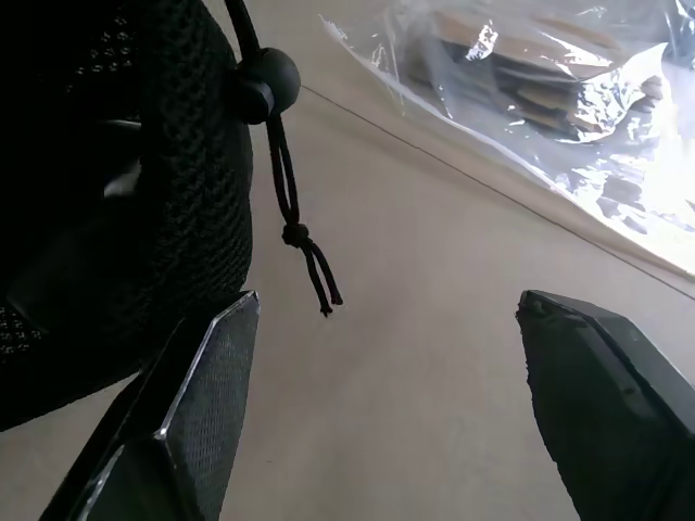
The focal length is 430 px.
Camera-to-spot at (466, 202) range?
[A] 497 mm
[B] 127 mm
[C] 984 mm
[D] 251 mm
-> D
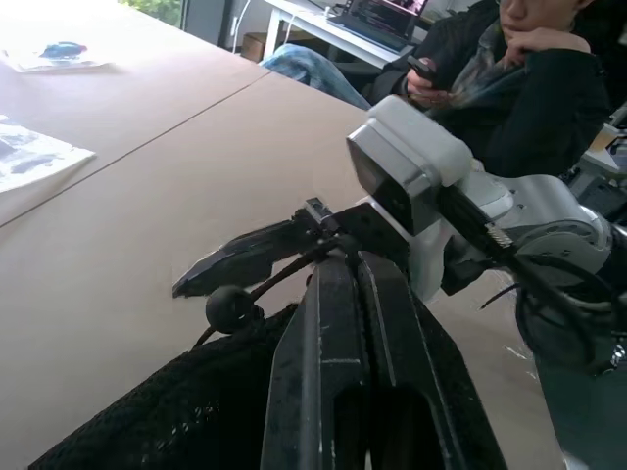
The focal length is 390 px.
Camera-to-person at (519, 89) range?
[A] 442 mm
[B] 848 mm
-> B
